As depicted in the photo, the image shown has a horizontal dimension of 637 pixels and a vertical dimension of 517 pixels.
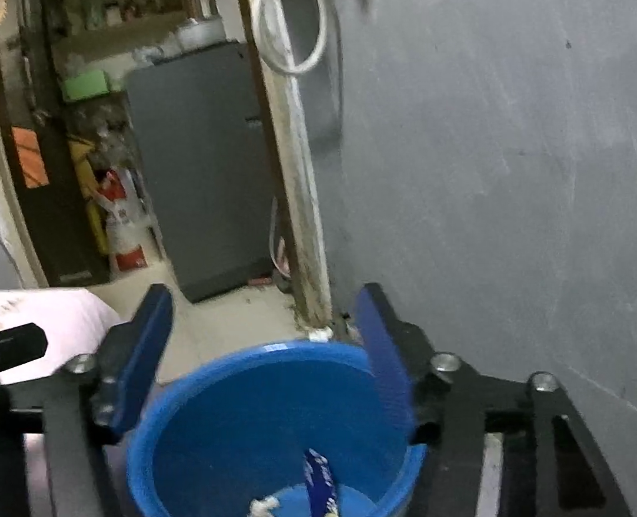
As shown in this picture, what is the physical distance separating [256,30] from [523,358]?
77.1cm

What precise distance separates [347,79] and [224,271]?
817 millimetres

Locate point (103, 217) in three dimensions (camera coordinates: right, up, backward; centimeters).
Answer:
(-101.2, 17.1, -148.6)

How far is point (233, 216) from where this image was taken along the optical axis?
1.209 metres

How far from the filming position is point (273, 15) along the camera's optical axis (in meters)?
0.687

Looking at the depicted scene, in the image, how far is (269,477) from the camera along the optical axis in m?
0.465

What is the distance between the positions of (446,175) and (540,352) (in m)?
0.343

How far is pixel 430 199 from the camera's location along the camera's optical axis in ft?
2.125

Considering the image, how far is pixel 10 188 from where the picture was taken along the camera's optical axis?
1.945 ft

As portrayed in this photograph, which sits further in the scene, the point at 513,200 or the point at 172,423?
the point at 513,200

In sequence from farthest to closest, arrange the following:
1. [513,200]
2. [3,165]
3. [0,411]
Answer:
[3,165], [513,200], [0,411]

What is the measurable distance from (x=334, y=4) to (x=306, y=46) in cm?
12.5

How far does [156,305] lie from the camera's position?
101mm

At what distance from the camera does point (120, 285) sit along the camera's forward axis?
145.8 centimetres

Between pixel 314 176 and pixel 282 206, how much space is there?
14.9 centimetres

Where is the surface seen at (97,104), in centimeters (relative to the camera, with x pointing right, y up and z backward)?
(-112.0, 77.0, -147.3)

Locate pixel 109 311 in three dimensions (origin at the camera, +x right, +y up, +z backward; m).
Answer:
(-0.257, -0.076, -0.397)

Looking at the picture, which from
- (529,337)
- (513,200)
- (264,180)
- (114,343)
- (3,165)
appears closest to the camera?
(114,343)

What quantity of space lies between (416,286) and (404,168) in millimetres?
261

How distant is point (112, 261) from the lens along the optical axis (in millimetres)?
1542

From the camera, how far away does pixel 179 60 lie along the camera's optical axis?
0.939 metres

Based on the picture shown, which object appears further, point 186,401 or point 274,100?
point 274,100
